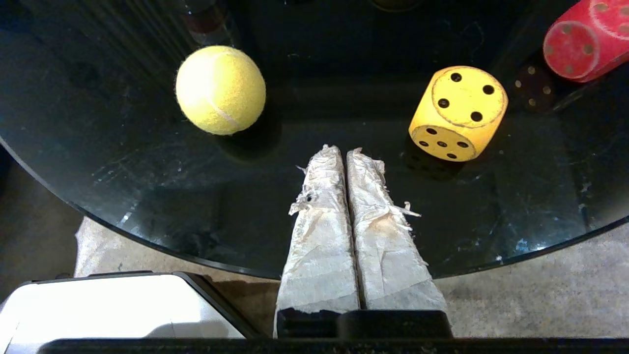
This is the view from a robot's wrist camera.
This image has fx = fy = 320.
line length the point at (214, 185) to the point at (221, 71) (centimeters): 8.9
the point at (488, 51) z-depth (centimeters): 25.8
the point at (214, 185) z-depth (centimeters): 25.1
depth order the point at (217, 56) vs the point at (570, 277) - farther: point at (570, 277)
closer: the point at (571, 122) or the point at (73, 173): point at (571, 122)
